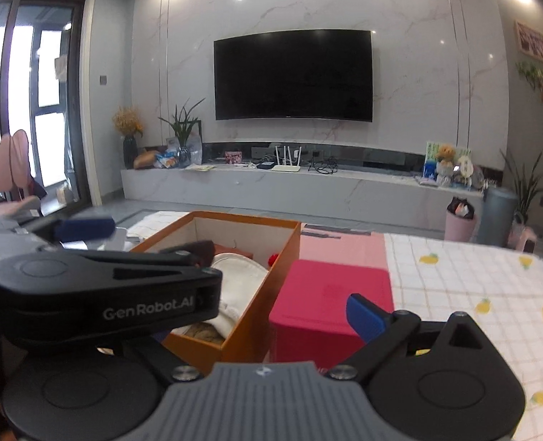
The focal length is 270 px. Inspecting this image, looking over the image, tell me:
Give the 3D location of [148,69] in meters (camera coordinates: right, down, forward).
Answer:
(-1.176, -1.482, 2.118)

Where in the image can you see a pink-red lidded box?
(334,295)

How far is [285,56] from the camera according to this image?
169.1cm

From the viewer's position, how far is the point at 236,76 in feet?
6.057

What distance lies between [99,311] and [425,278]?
21.62 inches

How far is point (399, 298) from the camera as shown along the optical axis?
0.420 m

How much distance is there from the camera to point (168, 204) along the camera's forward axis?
219.1cm

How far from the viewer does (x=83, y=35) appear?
1633mm

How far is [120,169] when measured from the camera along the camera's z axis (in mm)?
2452

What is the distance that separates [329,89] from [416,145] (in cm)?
74.8

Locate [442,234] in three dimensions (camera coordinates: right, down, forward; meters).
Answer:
(1.174, 0.084, 1.576)

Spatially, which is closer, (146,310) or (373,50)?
(146,310)

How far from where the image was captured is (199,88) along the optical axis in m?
2.051

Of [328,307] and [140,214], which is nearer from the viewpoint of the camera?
[328,307]

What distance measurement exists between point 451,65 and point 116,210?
2.998 meters

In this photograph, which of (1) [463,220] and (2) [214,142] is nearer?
(1) [463,220]

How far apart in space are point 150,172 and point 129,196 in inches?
16.13

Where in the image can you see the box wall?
[262, 313]

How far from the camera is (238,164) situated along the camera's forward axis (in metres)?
2.108
